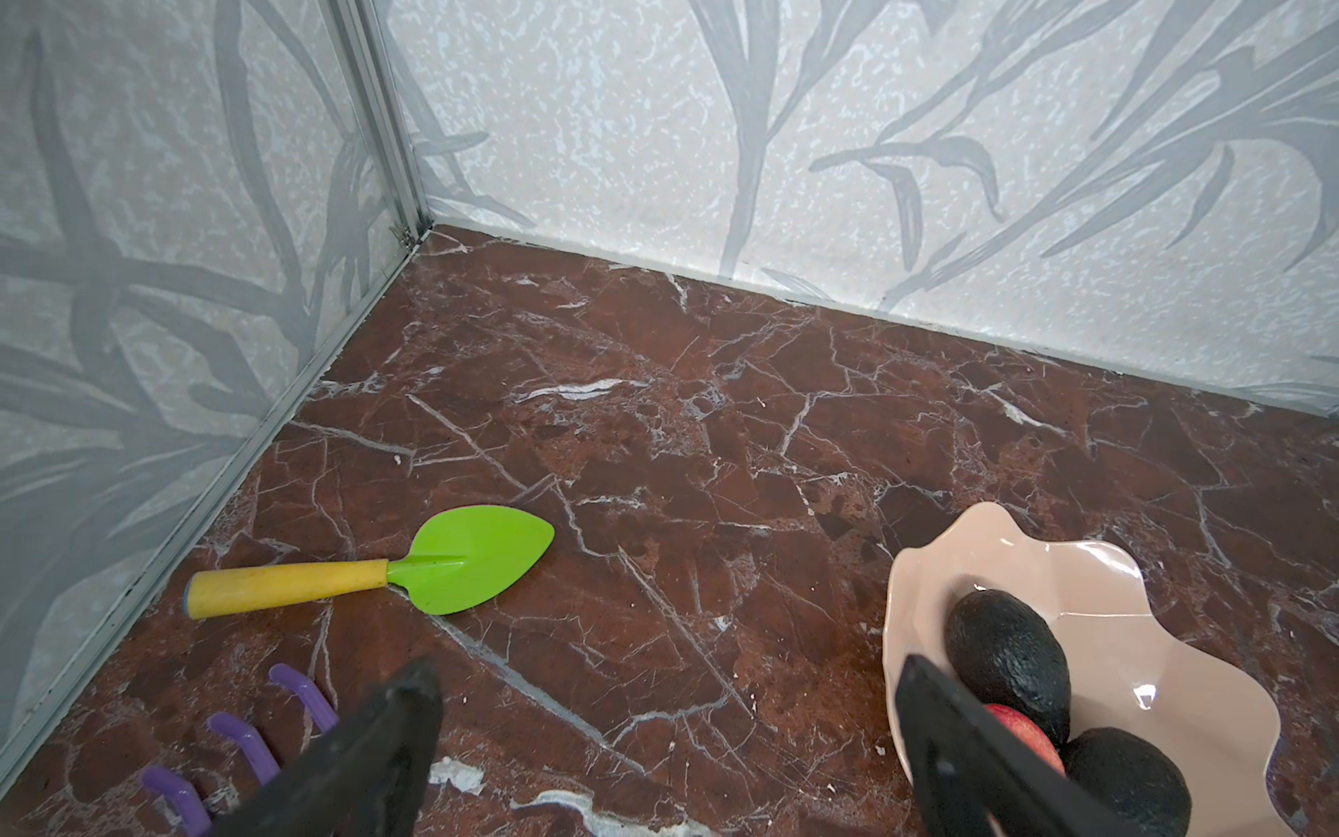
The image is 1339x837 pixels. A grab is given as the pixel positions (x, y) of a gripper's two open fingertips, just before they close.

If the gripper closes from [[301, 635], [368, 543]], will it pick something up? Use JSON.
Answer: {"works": true}

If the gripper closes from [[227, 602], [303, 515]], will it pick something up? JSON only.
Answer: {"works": false, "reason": "finger_hits_object"}

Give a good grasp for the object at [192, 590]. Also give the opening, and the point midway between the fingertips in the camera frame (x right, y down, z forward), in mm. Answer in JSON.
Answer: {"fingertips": [[336, 616], [342, 555]], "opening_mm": 39, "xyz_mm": [-220, 106, 314]}

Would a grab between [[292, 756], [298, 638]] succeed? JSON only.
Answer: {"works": true}

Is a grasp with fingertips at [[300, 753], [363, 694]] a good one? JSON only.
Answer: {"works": false, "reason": "misses"}

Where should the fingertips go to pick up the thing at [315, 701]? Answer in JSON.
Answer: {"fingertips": [[287, 734], [298, 653]]}

